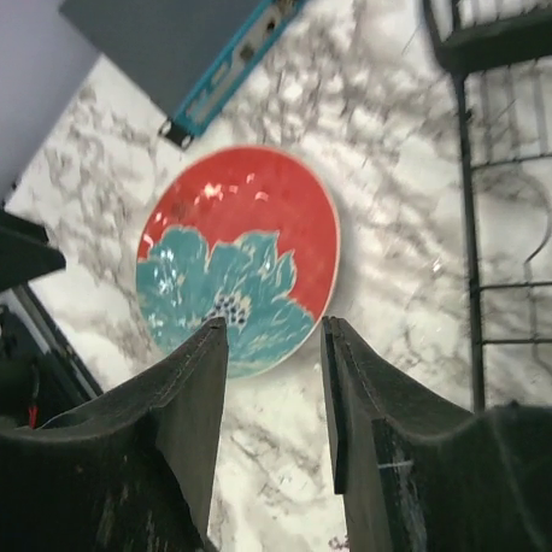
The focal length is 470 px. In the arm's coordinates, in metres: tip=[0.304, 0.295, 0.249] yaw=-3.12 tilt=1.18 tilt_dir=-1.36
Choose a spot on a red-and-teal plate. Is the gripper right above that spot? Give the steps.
Red-and-teal plate: pixel (239, 245)
Where the gripper would land: (423, 367)
Gap right in the image ≈ -0.156 m
Gap up in the image ≈ 0.116 m
Image right, in the arm's axes = (cos(yaw), sin(yaw)) = (cos(-3.12), sin(-3.12)) = (-1.000, -0.022)
Image up, in the arm's axes = (-sin(yaw), cos(yaw)) = (0.022, -1.000)
Move = gap right × image right + gap up × image up = -0.156 × (-1.000, -0.022) + 0.116 × (0.022, -1.000) = (0.159, -0.113) m
Goal = tip + move = (0.304, 0.295) + (0.159, -0.113) = (0.463, 0.182) m
Distance to move = √(0.159² + (-0.113)²) = 0.195 m
Lined up (within 0.02 m)? 0.195 ≥ 0.02, so no
